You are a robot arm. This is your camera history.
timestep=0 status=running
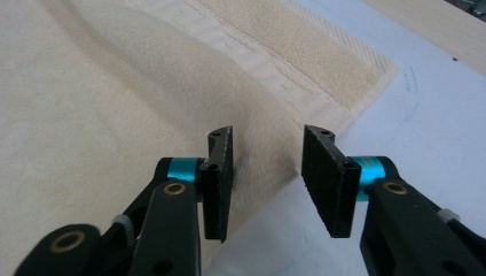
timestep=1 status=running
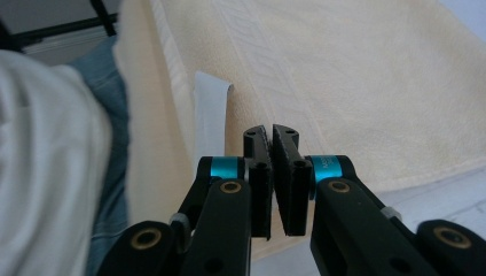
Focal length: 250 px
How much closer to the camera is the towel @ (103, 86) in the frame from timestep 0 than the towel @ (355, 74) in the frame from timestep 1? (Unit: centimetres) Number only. 7.5
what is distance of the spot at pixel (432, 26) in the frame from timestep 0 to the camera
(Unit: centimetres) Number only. 18.2
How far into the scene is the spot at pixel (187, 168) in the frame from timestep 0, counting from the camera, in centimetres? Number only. 8.0
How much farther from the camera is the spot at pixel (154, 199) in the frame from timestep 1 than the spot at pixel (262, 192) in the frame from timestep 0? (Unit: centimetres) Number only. 6.8
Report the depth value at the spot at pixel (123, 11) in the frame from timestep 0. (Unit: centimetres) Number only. 18.0
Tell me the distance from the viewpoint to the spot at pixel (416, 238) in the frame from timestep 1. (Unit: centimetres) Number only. 5.5
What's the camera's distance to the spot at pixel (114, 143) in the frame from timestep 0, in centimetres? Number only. 14.5
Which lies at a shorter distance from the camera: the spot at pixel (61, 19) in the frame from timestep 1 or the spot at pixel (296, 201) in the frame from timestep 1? spot at pixel (296, 201) in the frame from timestep 1
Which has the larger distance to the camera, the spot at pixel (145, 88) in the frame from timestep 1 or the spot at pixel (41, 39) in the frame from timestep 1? spot at pixel (41, 39) in the frame from timestep 1
